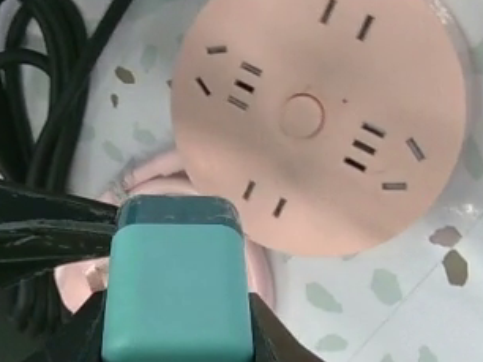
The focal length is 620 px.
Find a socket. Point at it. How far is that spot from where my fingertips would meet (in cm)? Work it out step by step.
Where the fingertips would meet: pixel (178, 307), depth ≈ 14.9 cm
Socket: pixel (321, 81), depth ≈ 19.9 cm
Ahead = object depth − fingertip depth = 19.9 − 14.9 = 5.0 cm
Right of the fingertips ≈ 4.5 cm
Down from the fingertips ≈ -6.6 cm
Straight-line distance = √(ahead² + right² + down²) = √(5.0² + 4.5² + (-6.6)²) = 9.4 cm
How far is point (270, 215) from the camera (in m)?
0.223
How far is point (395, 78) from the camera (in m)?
0.188
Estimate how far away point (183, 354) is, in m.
0.103
